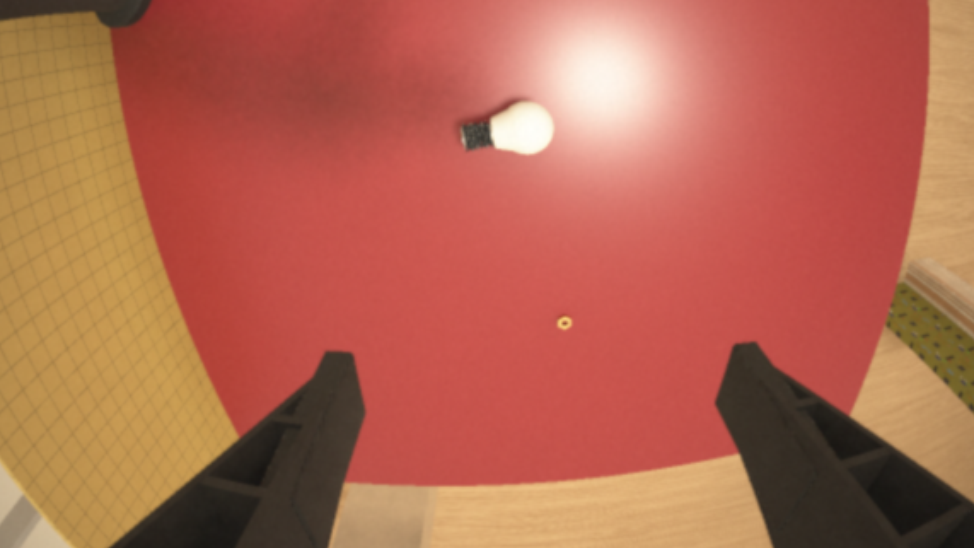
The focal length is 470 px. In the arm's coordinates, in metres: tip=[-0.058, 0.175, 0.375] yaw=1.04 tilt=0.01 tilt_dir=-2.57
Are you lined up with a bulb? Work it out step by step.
Bulb: at (510, 130)
Spot straight below the gripper: (514, 129)
Gap right in the picture ~ -0.003 m
Gap up in the picture ~ -0.002 m
Picture right, in the arm's axes = (cos(yaw), sin(yaw)) = (cos(1.04), sin(1.04)) = (0.506, 0.862)
Picture up, in the arm's axes = (-sin(yaw), cos(yaw)) = (-0.862, 0.506)
Move = gap right * picture right + gap up * picture up = -0.003 * (0.506, 0.862) + (-0.002) * (-0.862, 0.506) = (0.000, -0.004) m
Target = tip + move = (-0.058, 0.175) + (0.000, -0.004) = (-0.058, 0.171) m
Distance to move = sqrt(0.000**2 + (-0.004)**2) = 0.004 m
Lined up (within 0.02 m)? 0.004 < 0.02, so yes
